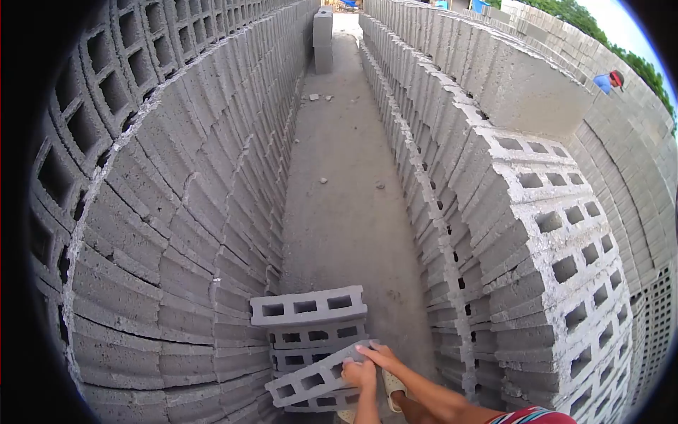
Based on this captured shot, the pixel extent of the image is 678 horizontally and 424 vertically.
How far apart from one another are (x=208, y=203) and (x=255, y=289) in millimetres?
452

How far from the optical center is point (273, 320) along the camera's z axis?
630 millimetres

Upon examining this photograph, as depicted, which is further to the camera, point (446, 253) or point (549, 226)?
point (446, 253)

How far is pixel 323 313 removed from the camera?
2.136ft

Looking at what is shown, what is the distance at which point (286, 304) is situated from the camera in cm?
66.4

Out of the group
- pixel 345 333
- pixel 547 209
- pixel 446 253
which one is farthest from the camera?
pixel 345 333

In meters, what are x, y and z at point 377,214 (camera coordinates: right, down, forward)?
(0.092, -0.013, 1.329)

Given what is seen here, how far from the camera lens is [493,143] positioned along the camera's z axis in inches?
14.66

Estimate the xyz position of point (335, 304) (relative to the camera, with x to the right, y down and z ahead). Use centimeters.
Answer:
(-8.9, 28.6, 66.6)

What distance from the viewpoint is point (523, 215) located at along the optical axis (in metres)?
0.307

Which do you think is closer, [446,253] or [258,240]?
[446,253]

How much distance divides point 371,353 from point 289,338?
49.3cm

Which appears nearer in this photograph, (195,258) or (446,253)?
(195,258)

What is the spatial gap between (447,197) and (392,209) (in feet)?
2.049

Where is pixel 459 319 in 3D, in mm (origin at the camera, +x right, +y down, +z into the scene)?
(315, 337, 600)

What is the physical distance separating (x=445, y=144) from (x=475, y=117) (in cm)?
12.7

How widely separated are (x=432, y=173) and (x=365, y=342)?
0.670 metres

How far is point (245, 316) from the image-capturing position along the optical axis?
0.597 meters

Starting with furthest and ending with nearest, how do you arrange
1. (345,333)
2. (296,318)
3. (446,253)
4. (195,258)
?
1. (345,333)
2. (446,253)
3. (296,318)
4. (195,258)

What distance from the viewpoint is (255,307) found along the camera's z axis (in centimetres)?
64.5

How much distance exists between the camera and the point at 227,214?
1.909 feet

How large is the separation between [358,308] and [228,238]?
0.467m

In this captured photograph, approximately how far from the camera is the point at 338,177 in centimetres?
153.0
